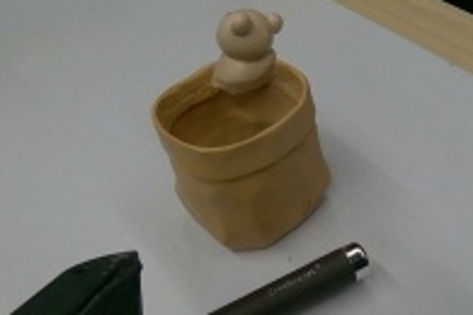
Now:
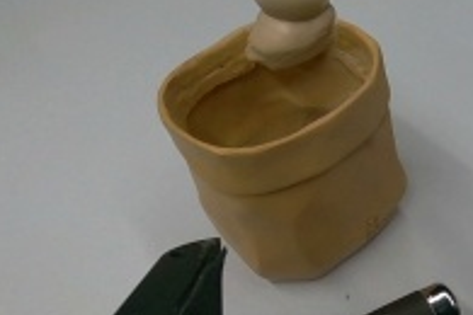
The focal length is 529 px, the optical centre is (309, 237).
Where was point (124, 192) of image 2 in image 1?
[109, 190]
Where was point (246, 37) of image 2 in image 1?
[212, 71]
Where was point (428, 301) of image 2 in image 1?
[346, 255]
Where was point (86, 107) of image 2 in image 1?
[68, 124]
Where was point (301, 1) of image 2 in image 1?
[252, 47]
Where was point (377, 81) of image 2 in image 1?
[306, 103]
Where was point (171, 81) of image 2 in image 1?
[159, 102]
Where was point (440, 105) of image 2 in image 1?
[355, 120]
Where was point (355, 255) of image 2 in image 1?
[294, 230]
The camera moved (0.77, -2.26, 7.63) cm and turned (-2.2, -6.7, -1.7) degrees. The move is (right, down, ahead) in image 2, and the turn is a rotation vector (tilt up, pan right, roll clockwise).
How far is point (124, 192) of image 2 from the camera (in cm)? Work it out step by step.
Match in image 1: (109, 190)
Lens distortion: small
With the camera's turn undone = (109, 190) rotated by (2.2, 6.7, 1.7) degrees = (178, 167)
Shift in x = 178 - 124 = 54 px
Pixels from centre = 178 - 309 = -131 px
Depth = (focal length · move right - pixels from centre · move ahead) / shift = (529 · 0.77 - (-131) · 7.63) / 54 = (407.33 - (-999.53)) / 54 = 1406.86 / 54 = 26.1 cm
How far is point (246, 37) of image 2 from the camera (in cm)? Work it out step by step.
Match in image 1: (212, 71)
Lens distortion: small
With the camera's turn undone = (212, 71) rotated by (2.2, 6.7, 1.7) degrees = (279, 49)
Shift in x = 279 - 246 = 33 px
Pixels from centre = 279 - 309 = -30 px
Depth = (focal length · move right - pixels from centre · move ahead) / shift = (529 · 0.77 - (-30) · 7.63) / 33 = (407.33 - (-228.9)) / 33 = 636.23 / 33 = 19.3 cm
